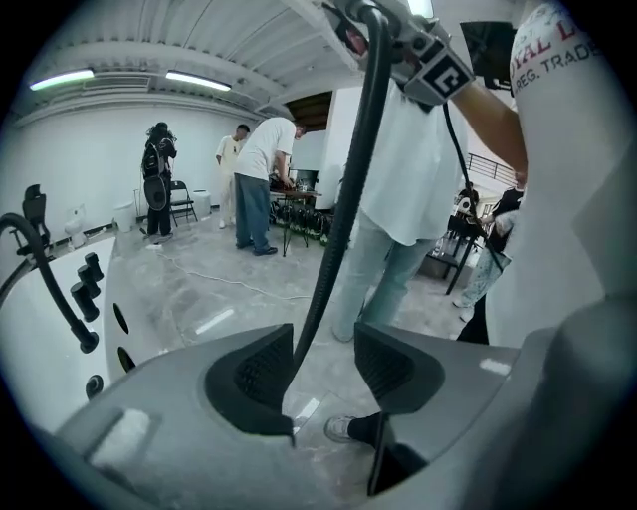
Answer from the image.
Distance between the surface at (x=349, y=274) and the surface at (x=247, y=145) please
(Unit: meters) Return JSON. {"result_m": 1.55}
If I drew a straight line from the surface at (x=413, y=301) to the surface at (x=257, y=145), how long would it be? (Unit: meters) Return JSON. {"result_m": 2.15}
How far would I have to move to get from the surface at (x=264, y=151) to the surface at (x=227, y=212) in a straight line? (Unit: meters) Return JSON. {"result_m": 1.58}
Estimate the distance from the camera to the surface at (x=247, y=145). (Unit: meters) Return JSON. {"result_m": 1.24}
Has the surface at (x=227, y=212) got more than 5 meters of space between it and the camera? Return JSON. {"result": false}
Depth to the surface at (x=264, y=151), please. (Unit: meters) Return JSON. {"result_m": 1.25}
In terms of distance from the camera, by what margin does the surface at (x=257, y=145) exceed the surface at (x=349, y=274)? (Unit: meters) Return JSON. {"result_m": 0.48}
